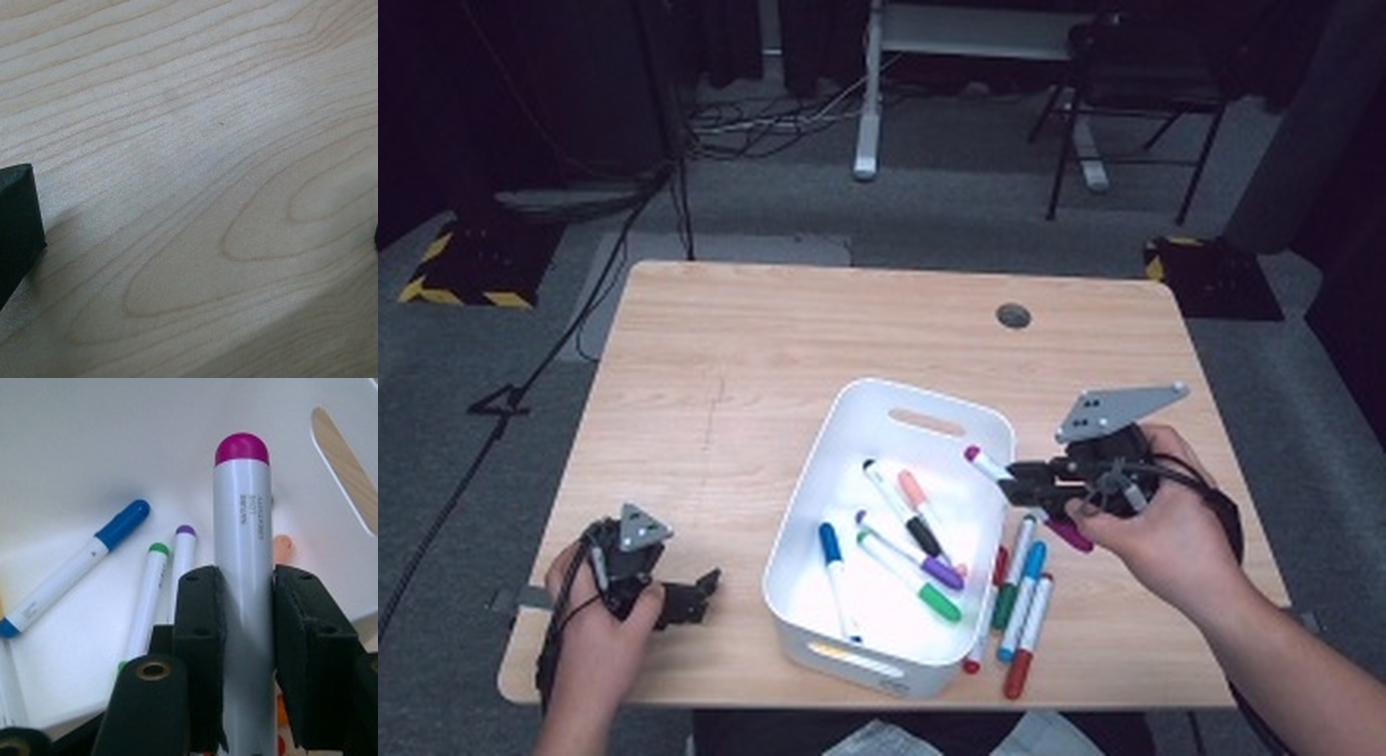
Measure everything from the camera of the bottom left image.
Prompt: How far from the spot at (43, 582) is the white bin at (41, 425)? (in meters) Roughly is fine.
Response: roughly 0.10 metres

Prompt: What depth does the camera see the spot at (343, 493) at? (in meters) Roughly is fine.
Response: roughly 0.22 metres

Prompt: What's nearer the camera in this picture, the white bin at (41, 425) or the spot at (43, 582)?
Response: the white bin at (41, 425)

Prompt: From this vantage point, how far off is the spot at (29, 425)? (in meters) Roughly is fine.
Response: roughly 0.25 metres

